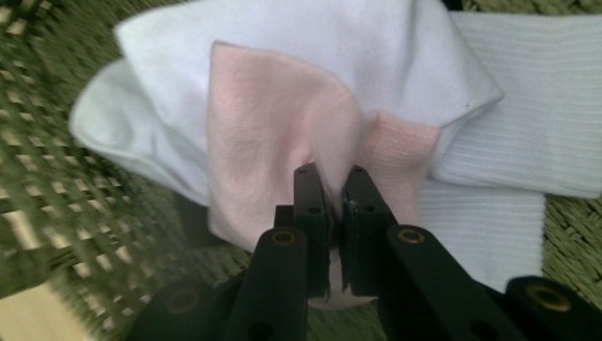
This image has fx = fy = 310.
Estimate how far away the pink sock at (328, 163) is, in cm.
10.5
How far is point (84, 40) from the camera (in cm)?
17.7
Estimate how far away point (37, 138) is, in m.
0.143
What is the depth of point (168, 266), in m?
0.154
